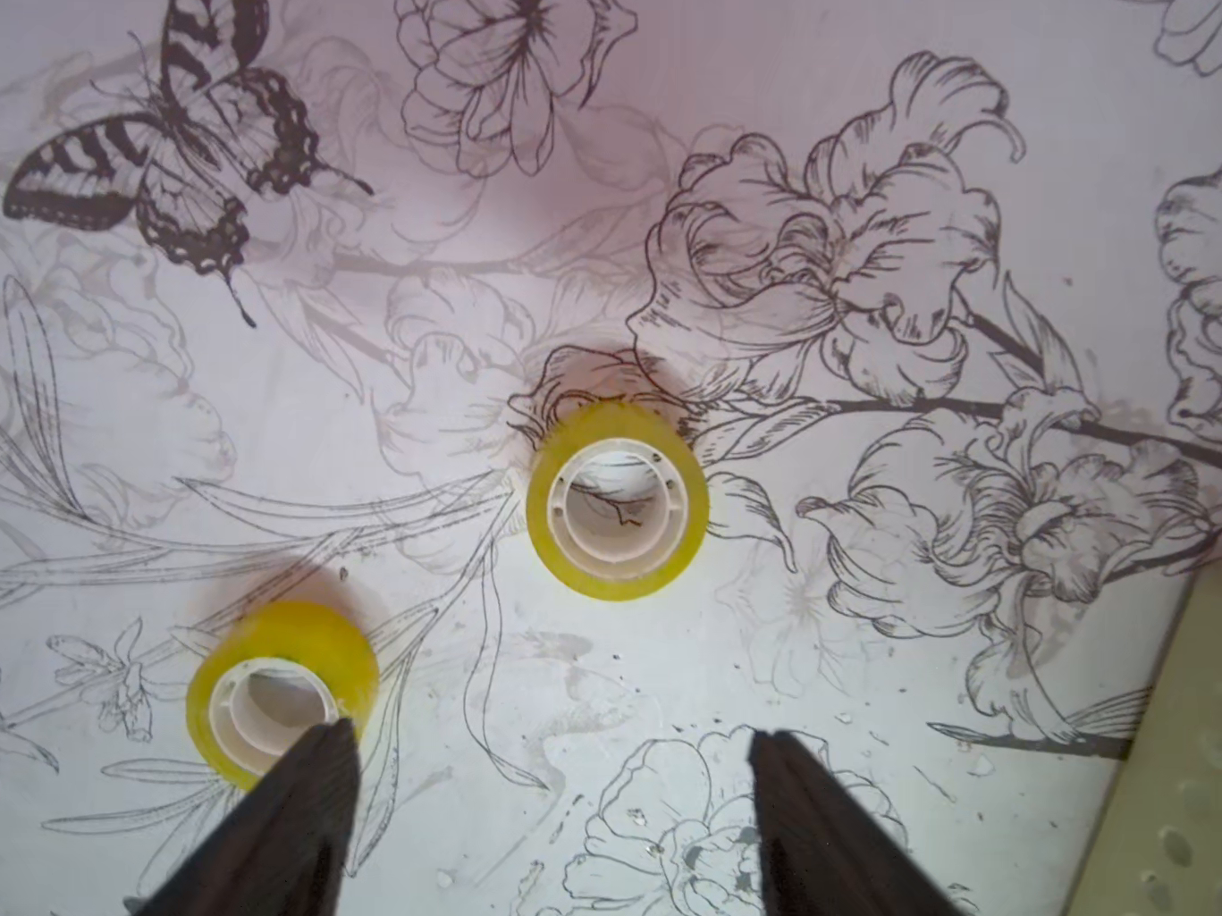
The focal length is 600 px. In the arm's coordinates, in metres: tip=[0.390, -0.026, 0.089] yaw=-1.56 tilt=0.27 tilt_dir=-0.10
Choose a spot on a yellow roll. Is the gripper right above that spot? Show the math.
Yellow roll: pixel (615, 500)
Going straight down, the gripper lands at: (546, 583)
Gap right in the image ≈ 0.019 m
Gap up in the image ≈ 0.015 m
Image right, in the arm's axes = (cos(yaw), sin(yaw)) = (cos(-1.56), sin(-1.56)) = (0.011, -1.000)
Image up, in the arm's axes = (-sin(yaw), cos(yaw)) = (1.000, 0.011)
Move = gap right * image right + gap up * image up = 0.019 * (0.011, -1.000) + 0.015 * (1.000, 0.011) = (0.015, -0.019) m
Goal = tip + move = (0.390, -0.026) + (0.015, -0.019) = (0.405, -0.045) m
Distance to move = sqrt(0.015^2 + (-0.019)^2) = 0.024 m
Lined up (within 0.02 m)? 0.024 >= 0.02, so no
